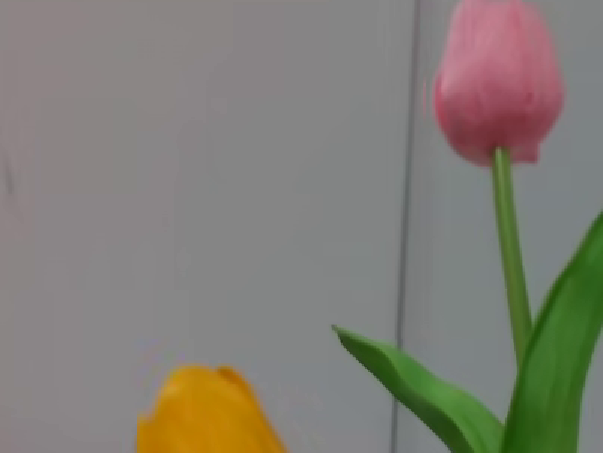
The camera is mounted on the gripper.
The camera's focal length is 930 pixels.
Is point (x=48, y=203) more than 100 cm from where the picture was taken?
no
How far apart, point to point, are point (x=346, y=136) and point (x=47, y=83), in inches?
9.5 in
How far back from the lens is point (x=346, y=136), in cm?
78.1 cm
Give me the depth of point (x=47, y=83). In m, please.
0.704 m
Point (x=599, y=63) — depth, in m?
0.655 m
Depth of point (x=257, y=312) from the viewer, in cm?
73.8 cm
